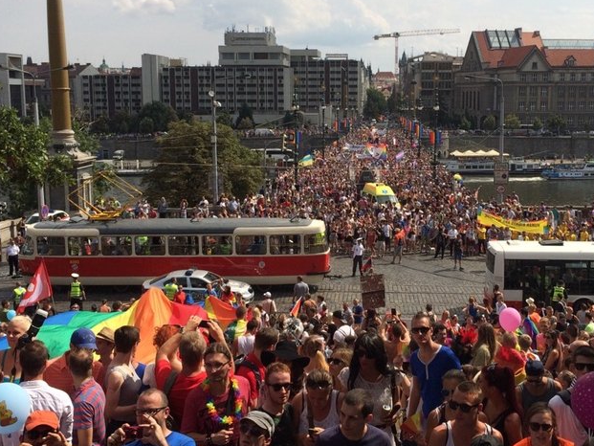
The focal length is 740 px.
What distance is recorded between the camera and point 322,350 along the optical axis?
7.56m

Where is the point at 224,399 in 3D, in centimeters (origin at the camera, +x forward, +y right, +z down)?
(540, -52, 127)

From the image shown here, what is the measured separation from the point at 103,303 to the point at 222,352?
30.3ft

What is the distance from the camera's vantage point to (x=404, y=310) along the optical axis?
20.1 meters

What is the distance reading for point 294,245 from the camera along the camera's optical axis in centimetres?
2346

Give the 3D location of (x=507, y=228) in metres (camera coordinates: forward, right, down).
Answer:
(26.91, 7.74, 0.19)

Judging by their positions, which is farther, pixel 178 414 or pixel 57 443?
pixel 178 414

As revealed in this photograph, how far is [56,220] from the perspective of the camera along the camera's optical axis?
2488 cm

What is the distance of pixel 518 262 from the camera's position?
1847 centimetres

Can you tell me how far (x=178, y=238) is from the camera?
23559 mm

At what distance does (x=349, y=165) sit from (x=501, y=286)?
185ft

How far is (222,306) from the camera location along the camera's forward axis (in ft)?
42.8

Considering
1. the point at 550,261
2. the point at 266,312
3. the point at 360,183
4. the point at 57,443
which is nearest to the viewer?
the point at 57,443

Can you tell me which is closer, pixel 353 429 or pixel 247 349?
pixel 353 429

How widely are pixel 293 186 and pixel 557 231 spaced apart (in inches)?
762

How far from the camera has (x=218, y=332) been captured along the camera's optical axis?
7767mm

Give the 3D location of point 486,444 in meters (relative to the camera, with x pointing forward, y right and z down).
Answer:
(3.82, 0.98, 1.15)

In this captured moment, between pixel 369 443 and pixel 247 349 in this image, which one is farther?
pixel 247 349

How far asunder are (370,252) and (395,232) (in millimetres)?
1194

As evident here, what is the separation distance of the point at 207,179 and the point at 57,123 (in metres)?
10.4

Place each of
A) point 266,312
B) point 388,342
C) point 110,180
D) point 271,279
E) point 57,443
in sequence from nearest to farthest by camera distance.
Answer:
point 57,443
point 388,342
point 266,312
point 271,279
point 110,180

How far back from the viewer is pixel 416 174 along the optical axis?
182ft

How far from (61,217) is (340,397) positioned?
21.9 m
